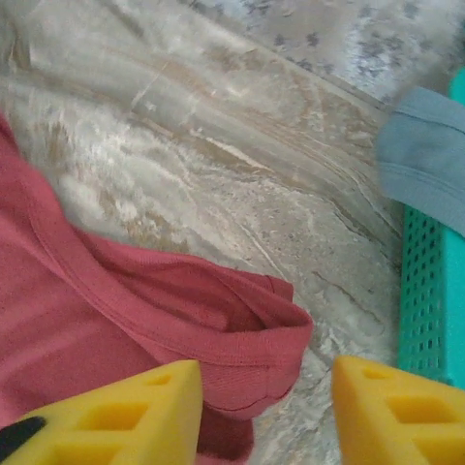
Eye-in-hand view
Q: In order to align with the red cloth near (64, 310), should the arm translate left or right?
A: Left
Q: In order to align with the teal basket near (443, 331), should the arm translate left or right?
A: Right
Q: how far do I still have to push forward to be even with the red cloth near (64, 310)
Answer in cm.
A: About 11.7 cm
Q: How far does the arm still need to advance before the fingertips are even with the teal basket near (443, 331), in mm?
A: About 70 mm
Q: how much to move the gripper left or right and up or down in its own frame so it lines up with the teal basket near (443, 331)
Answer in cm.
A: Right: 8.4 cm, down: 4.5 cm
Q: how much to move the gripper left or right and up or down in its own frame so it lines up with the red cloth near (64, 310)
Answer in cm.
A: Left: 12.1 cm, down: 6.8 cm
